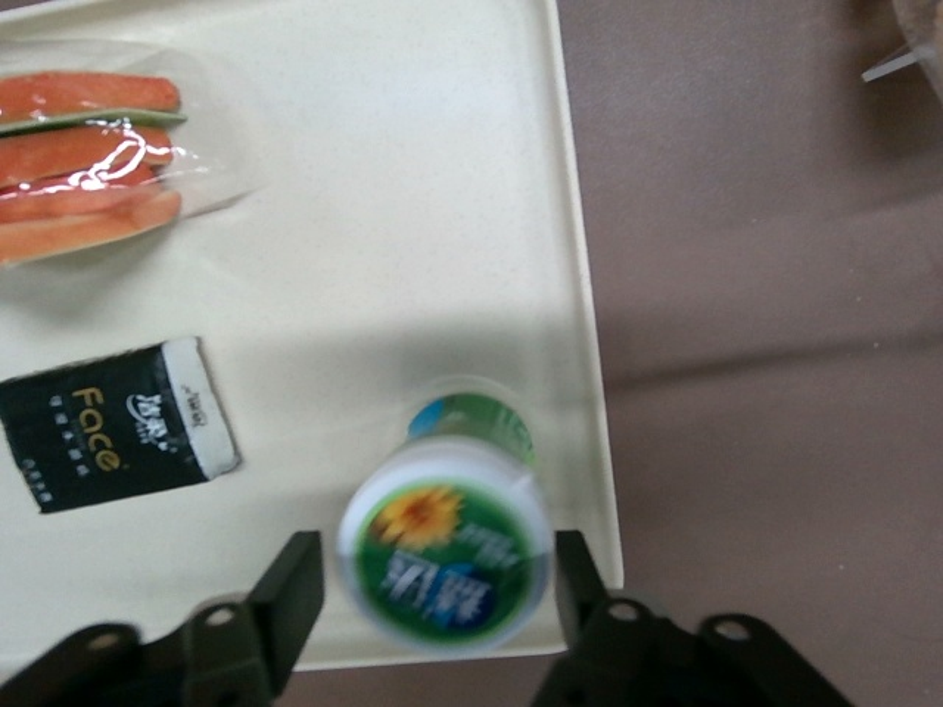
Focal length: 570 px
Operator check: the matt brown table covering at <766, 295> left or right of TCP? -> Right.
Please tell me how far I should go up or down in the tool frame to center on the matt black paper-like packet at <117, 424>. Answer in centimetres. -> 2 cm up.
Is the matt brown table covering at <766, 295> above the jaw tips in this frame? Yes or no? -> Yes.
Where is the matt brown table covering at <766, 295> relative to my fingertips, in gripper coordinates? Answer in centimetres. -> 11 cm right, 7 cm up and 6 cm forward.
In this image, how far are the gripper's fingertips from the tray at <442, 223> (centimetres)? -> 11 cm.
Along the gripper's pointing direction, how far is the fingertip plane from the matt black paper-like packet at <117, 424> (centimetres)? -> 5 cm.
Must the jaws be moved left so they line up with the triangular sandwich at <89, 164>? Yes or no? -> Yes.
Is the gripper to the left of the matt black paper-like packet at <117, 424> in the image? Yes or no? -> No.
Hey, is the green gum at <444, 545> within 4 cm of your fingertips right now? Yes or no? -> Yes.
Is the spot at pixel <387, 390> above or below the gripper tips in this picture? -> Above.
